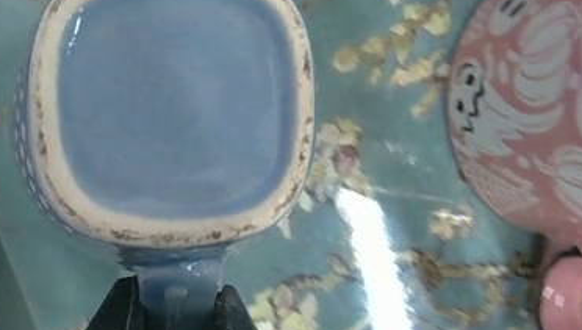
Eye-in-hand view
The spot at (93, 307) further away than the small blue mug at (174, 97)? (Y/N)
Y
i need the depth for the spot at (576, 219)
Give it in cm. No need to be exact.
19 cm
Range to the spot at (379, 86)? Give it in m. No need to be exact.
0.21 m
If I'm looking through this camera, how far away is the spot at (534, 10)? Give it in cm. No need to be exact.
19 cm
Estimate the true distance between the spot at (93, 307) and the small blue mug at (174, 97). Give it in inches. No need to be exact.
4 in
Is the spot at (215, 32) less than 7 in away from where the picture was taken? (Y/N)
Y
